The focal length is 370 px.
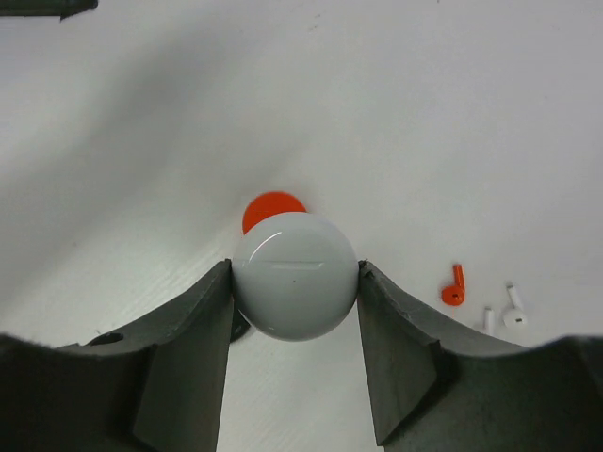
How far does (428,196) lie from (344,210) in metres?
0.07

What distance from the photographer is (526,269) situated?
282 millimetres

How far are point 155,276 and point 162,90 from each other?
154 millimetres

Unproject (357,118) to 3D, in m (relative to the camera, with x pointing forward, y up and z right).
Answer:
(0.306, 0.091, 0.047)

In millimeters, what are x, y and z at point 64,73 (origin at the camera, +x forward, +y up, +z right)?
(305, 129, -199)

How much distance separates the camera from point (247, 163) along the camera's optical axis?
0.29 meters

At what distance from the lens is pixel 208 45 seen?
0.32 meters

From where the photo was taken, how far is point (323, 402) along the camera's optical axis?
0.26 m

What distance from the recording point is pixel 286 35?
0.32 metres

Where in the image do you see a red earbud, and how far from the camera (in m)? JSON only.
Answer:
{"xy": [454, 286], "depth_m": 0.270}

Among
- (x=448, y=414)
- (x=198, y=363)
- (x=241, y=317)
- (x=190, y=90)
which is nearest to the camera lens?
(x=448, y=414)

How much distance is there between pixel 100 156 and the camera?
0.950ft

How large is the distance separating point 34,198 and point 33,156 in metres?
0.04

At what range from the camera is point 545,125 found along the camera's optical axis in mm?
311

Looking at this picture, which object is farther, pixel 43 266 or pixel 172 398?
pixel 43 266

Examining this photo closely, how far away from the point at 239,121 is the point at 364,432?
0.25m

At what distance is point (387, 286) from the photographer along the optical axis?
0.11 metres

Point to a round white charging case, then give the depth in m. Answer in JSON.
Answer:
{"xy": [295, 273], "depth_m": 0.129}

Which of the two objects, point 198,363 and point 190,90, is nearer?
point 198,363
